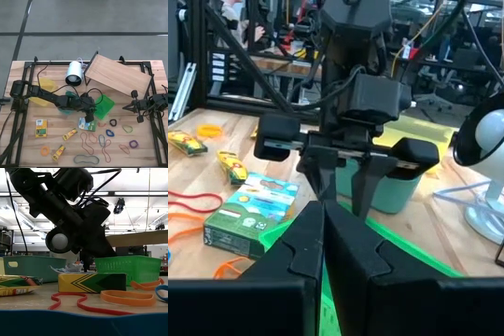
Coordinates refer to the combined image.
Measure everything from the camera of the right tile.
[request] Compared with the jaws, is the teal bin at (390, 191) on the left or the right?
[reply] It's right for the teal bin at (390, 191).
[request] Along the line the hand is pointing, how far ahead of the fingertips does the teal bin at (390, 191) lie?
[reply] Estimated 0.276 metres.
